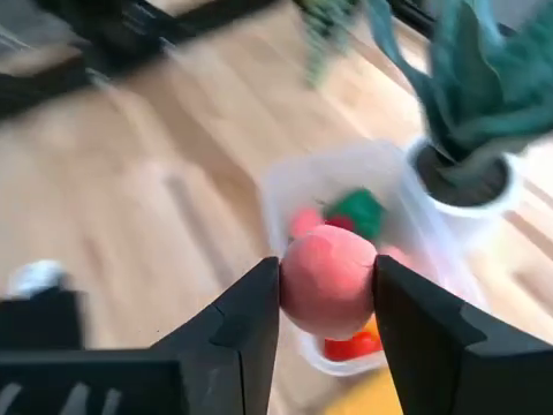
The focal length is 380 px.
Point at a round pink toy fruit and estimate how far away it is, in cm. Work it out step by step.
Position in the image: (330, 257)
Edge pixels: (323, 337), (330, 227)
Size in pixels = sqrt((330 - 323)^2 + (337 - 227)^2) = 110 px
Physical size ≈ 3.0 cm
Depth = focal length * physical size / size in pixels = 380 * 3.0 / 110 = 10.4 cm
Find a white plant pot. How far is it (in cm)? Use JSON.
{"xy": [474, 223], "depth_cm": 29.2}
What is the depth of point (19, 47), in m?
0.599
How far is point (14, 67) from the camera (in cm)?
56.8
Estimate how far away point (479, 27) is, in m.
0.226
